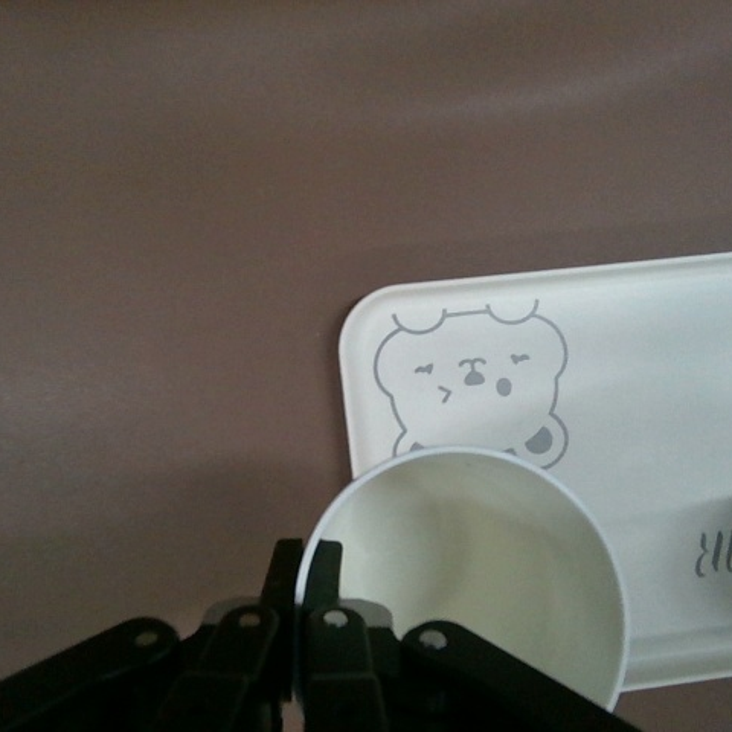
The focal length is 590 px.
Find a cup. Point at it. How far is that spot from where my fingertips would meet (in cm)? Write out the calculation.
Where the fingertips would meet: pixel (306, 596), depth ~ 16.4 cm
Cup: pixel (468, 537), depth ~ 20.3 cm
Ahead = object depth - fingertip depth = 20.3 - 16.4 = 3.9 cm
Right of the fingertips ~ 5.3 cm
Down from the fingertips ~ -0.6 cm
Total distance = sqrt(ahead**2 + right**2 + down**2) = sqrt(3.9**2 + 5.3**2 + (-0.6)**2) = 6.6 cm
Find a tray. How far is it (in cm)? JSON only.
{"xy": [662, 382], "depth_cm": 31.7}
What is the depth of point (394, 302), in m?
0.308
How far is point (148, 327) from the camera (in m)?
0.305
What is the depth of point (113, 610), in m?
0.301
